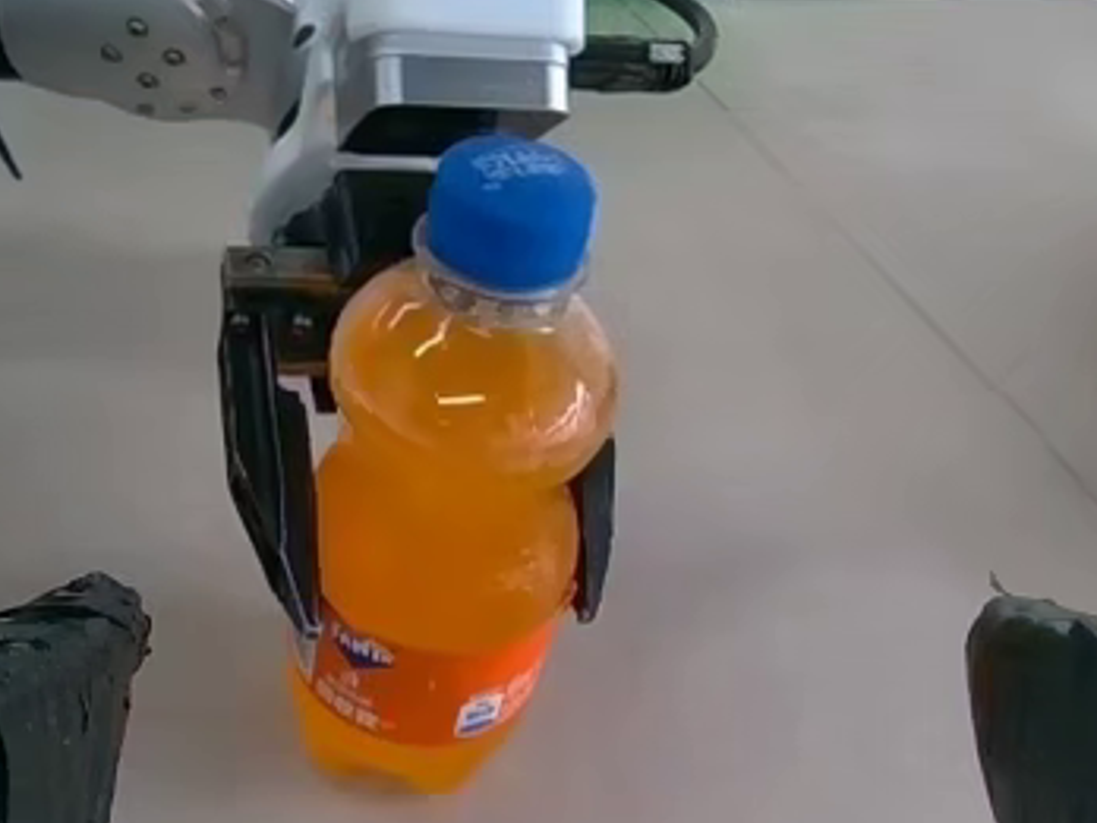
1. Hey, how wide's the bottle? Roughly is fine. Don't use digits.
two inches
